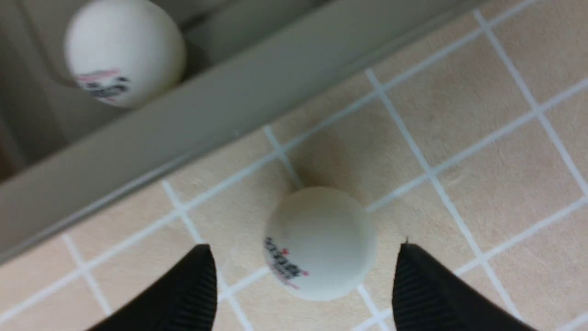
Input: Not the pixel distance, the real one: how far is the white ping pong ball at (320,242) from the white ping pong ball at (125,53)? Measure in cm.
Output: 8.4 cm
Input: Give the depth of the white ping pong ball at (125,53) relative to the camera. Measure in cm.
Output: 12.8 cm
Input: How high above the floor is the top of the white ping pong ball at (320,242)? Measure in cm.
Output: 3.7 cm
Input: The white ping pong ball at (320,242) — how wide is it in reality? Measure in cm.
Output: 3.6 cm
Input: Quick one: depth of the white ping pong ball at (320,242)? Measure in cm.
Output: 12.7 cm
